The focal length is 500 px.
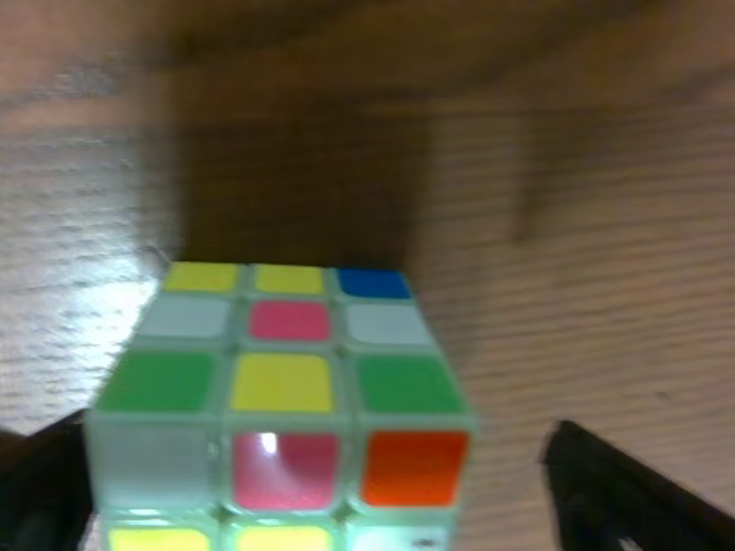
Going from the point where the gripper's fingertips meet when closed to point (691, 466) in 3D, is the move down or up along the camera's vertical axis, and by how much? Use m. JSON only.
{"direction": "down", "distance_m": 0.025}

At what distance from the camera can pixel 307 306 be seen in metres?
0.10

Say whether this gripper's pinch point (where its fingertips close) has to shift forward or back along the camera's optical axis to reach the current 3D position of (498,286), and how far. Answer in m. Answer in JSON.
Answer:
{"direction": "forward", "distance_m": 0.034}

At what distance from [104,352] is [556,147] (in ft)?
0.39

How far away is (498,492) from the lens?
158mm

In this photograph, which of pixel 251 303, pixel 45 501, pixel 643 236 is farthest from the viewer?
pixel 643 236

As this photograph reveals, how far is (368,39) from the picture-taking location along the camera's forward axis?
10.1 centimetres

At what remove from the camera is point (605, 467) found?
78 mm

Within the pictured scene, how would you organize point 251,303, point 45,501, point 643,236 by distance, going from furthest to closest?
point 643,236
point 251,303
point 45,501

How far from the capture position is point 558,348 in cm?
13.9

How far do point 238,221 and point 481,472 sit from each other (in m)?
0.10

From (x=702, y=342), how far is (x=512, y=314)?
0.187 ft

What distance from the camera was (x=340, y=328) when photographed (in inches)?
3.63

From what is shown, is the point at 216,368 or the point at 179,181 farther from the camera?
the point at 179,181

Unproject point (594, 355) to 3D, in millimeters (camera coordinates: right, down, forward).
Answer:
(62, 22, 142)

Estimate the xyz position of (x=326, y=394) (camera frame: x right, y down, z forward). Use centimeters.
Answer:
(-0.6, 1.8, 7.4)

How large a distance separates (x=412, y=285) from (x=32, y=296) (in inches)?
3.62

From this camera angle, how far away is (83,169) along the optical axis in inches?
4.04

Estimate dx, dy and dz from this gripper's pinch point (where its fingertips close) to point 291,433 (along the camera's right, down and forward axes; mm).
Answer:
(-2, -12, -26)

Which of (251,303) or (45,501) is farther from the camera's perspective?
(251,303)

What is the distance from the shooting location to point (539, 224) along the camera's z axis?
0.12 m

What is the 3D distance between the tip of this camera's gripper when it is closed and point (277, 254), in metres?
0.05

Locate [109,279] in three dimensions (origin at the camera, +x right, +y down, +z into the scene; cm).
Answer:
(-6.1, 0.1, 11.3)

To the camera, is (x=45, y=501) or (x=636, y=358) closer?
(x=45, y=501)

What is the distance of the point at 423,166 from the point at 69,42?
0.08m

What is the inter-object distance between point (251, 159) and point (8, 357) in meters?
0.08

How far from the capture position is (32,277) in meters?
0.11
